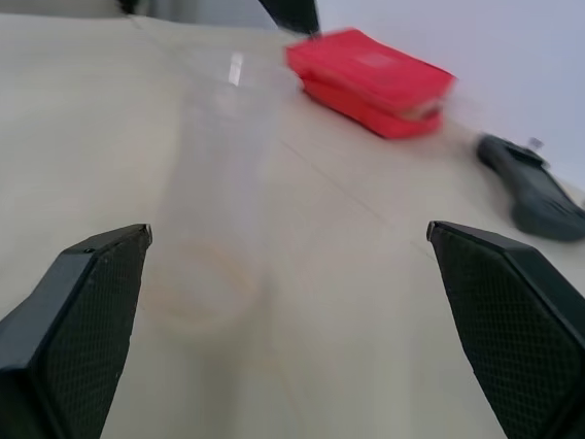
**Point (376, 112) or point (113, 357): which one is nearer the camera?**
Point (113, 357)

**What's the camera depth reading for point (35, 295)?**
About 62 millimetres

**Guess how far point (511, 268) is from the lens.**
About 72 millimetres

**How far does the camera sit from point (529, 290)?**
About 68 millimetres

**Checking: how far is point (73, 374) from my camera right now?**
About 61 millimetres

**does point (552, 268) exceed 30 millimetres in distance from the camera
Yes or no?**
Yes

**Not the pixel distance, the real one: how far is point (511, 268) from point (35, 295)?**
About 80 millimetres

